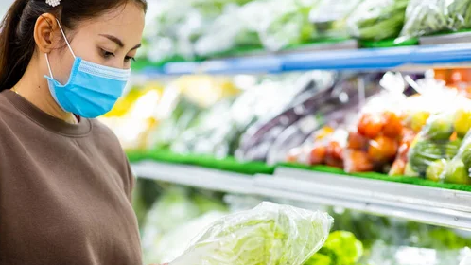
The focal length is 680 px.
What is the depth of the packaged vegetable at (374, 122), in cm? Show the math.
Endpoints: (391, 72), (366, 172)
Physical size ≈ 41.2 cm
Size in pixels = √((391 - 366)² + (172 - 72)²) = 103 px
Distance = focal length · physical size / size in pixels = 680 · 41.2 / 103 = 272.0 cm
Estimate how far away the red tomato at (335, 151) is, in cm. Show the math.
Endpoints: (336, 141), (336, 159)
Physical size ≈ 7.6 cm
Size in pixels = 159 - 141 = 18 px
Distance = focal length · physical size / size in pixels = 680 · 7.6 / 18 = 287.1 cm
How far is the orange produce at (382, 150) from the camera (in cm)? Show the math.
Endpoints: (367, 148), (397, 148)
Physical size ≈ 11.9 cm
Size in pixels = 397 - 367 = 30 px
Distance = focal length · physical size / size in pixels = 680 · 11.9 / 30 = 269.7 cm
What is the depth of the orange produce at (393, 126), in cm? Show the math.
Endpoints: (392, 111), (392, 138)
Physical size ≈ 10.5 cm
Size in pixels = 138 - 111 = 27 px
Distance = focal length · physical size / size in pixels = 680 · 10.5 / 27 = 264.4 cm
